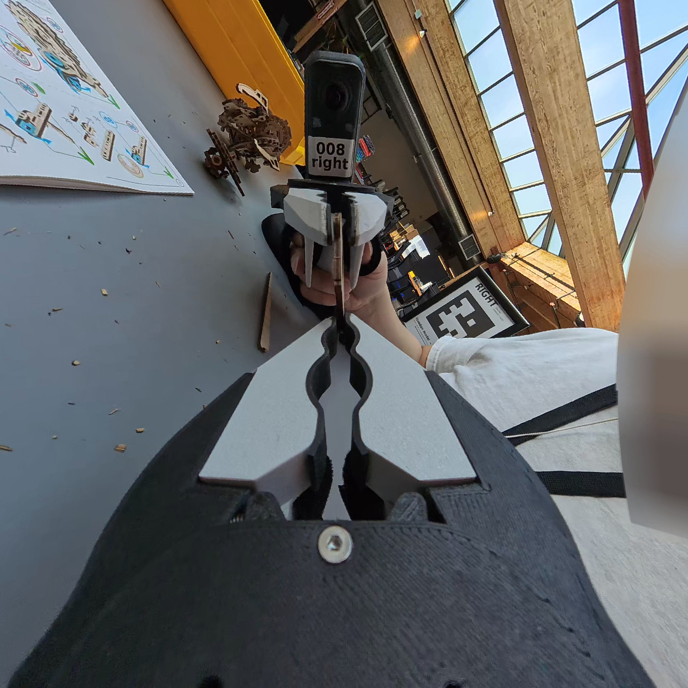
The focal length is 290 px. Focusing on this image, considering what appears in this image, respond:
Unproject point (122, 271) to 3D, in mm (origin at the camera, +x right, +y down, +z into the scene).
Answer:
(-110, -36, 143)

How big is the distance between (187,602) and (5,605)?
0.07 meters

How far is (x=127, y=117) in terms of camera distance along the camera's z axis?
20.3cm

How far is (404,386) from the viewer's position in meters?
0.09

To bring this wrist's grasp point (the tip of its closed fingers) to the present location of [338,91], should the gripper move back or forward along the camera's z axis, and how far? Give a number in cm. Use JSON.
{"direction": "forward", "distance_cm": 6.4}

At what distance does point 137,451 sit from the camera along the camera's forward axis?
0.369ft

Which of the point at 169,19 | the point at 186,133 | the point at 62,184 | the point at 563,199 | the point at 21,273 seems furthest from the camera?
the point at 563,199

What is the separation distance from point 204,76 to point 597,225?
212.66 inches

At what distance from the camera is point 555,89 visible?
332.3cm

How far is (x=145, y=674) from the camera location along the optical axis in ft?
0.12

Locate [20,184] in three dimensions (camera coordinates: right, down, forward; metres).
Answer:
(-0.133, -0.066, 0.119)

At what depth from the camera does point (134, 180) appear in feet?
0.59

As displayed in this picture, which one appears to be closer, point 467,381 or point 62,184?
point 62,184

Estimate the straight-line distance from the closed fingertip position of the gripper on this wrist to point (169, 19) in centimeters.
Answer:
51.9

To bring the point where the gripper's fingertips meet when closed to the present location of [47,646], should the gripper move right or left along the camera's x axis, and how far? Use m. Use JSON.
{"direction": "left", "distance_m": 0.044}

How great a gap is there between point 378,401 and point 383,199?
174 mm

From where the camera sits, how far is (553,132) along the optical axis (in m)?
3.53

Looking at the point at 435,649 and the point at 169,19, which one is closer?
the point at 435,649

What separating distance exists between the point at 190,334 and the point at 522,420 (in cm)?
28.8

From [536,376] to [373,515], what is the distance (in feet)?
0.74

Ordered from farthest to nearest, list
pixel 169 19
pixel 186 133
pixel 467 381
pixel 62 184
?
1. pixel 169 19
2. pixel 467 381
3. pixel 186 133
4. pixel 62 184

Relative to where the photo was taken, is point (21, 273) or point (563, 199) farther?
point (563, 199)

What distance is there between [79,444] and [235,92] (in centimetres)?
52.5

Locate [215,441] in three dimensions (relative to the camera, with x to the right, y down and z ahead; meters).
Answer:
(-0.032, 0.025, 0.073)

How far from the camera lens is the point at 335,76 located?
211mm

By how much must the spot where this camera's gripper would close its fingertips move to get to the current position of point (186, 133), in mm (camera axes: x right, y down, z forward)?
(-147, -183, 118)

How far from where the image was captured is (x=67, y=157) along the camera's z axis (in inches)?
5.50
